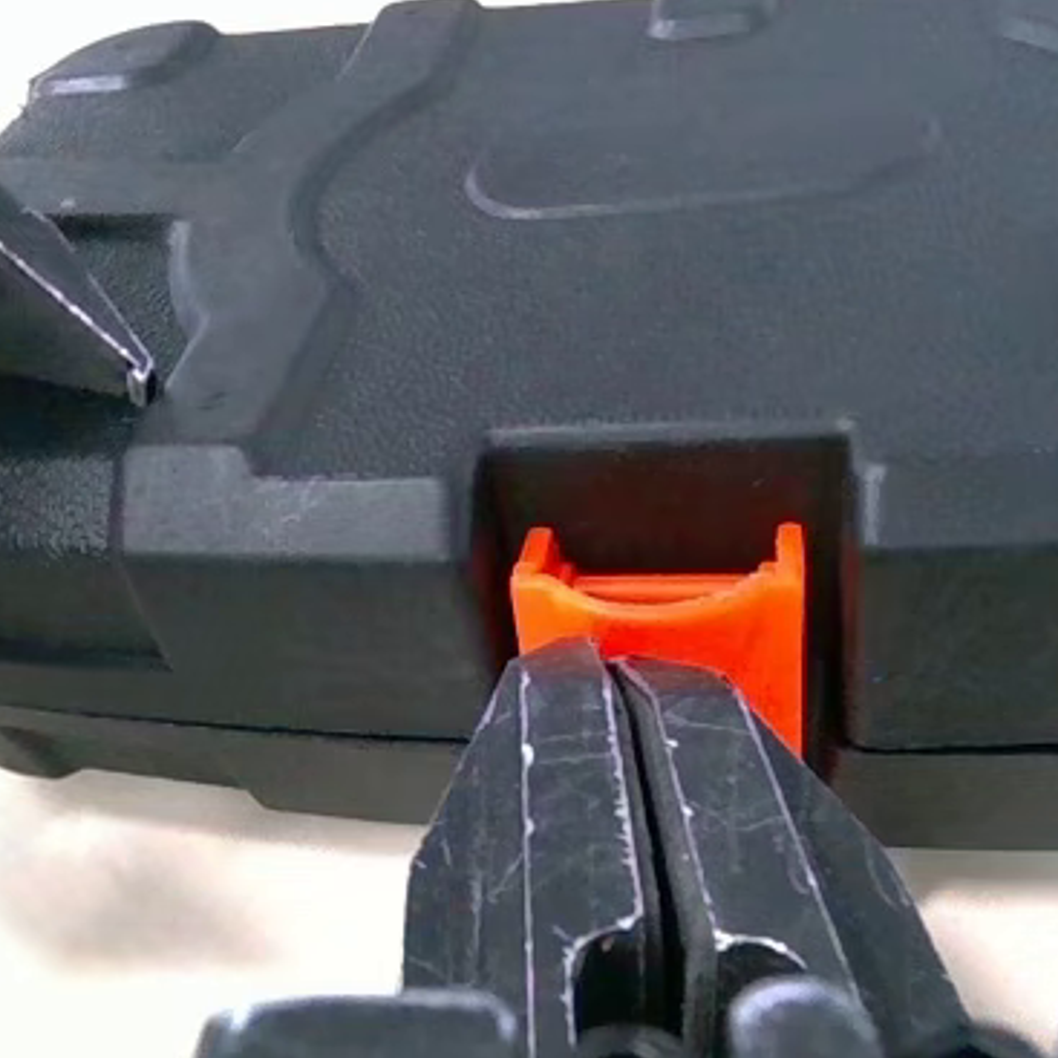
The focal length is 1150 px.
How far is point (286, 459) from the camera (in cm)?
11.5
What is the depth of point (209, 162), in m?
0.16
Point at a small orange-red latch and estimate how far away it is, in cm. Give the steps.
Pixel: (650, 603)
Edge pixels: (517, 637), (805, 637)
Span in the image = 805 - 517 = 288 px
Actual span: about 2.7 cm
Distance = focal length * actual span / span in the image = 1150 * 2.7 / 288 = 10.8 cm
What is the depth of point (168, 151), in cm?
16.3
